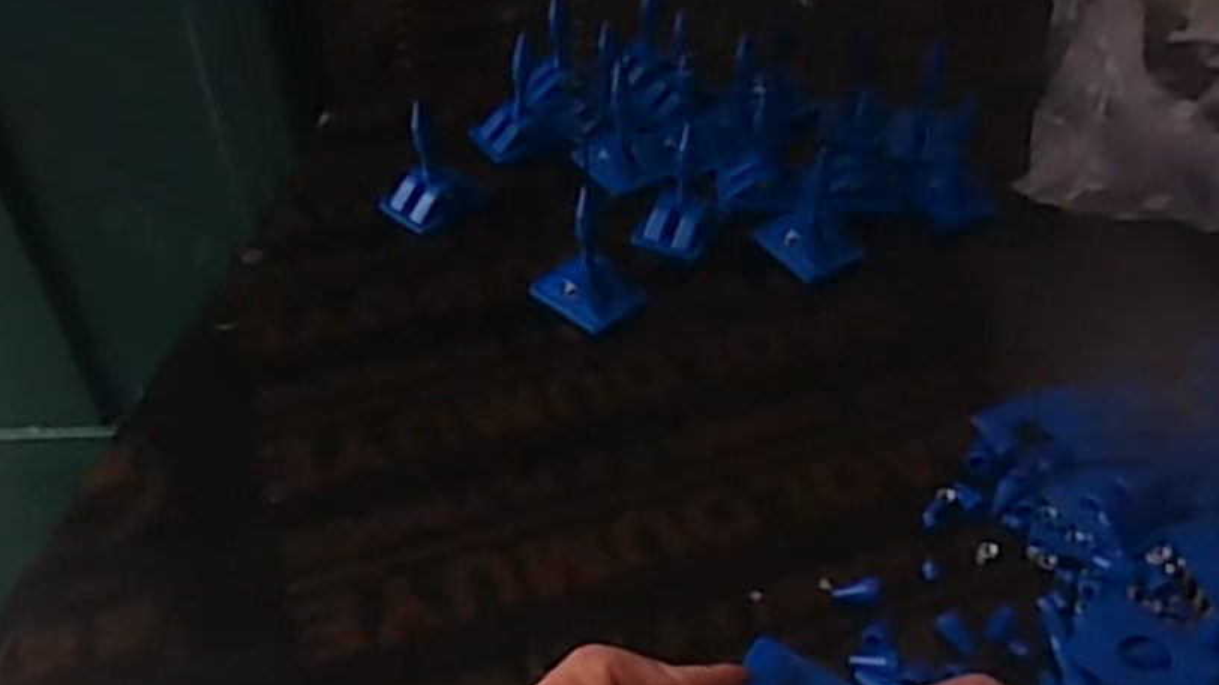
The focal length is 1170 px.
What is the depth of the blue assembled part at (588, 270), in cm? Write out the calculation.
Edge pixels: (575, 151), (634, 311)
Physical size ≈ 7.3 cm
Size in pixels = √((634 - 575)² + (311 - 151)²) = 171 px
Depth = focal length · physical size / size in pixels = 1170 · 7.3 / 171 = 49.9 cm
